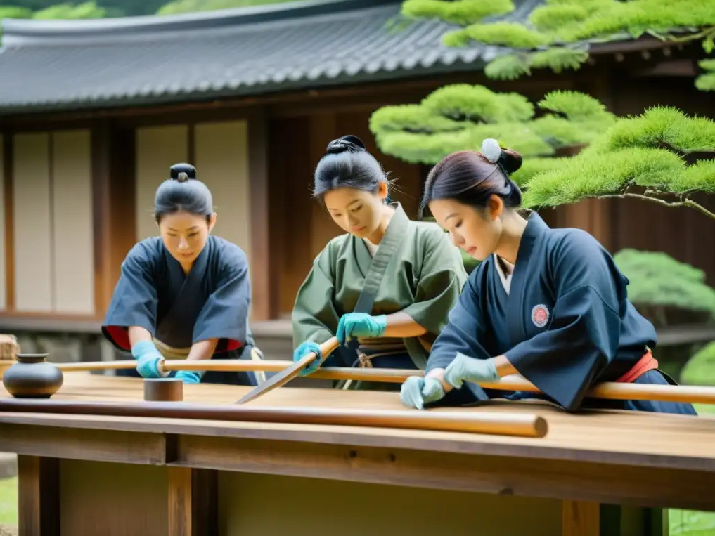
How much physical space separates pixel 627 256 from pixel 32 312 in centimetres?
872

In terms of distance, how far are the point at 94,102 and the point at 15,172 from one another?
2818mm

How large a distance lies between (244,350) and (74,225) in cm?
811

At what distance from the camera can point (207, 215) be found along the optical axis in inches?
177

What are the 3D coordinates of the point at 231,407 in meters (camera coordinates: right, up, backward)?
(-0.46, -0.51, -3.07)

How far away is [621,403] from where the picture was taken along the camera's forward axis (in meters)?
3.22

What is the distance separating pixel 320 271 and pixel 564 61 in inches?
160

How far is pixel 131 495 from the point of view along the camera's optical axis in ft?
12.2

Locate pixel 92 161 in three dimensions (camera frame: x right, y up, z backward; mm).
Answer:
(-3682, 1484, -11582)

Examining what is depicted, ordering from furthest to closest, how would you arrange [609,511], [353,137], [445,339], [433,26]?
[433,26] → [353,137] → [445,339] → [609,511]

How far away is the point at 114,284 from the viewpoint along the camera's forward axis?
11605 mm

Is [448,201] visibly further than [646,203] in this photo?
No

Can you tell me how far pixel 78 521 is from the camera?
12.8 ft

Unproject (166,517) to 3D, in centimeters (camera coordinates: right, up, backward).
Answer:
(-83, -108, -361)

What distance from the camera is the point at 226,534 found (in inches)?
137

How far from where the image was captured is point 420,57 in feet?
28.4

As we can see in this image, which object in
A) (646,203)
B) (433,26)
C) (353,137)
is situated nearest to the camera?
(353,137)

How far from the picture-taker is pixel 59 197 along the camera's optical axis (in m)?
12.1

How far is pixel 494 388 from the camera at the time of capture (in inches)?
127

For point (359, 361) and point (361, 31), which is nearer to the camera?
point (359, 361)

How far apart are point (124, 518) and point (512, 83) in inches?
255

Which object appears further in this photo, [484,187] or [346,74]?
[346,74]

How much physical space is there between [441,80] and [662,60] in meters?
2.22
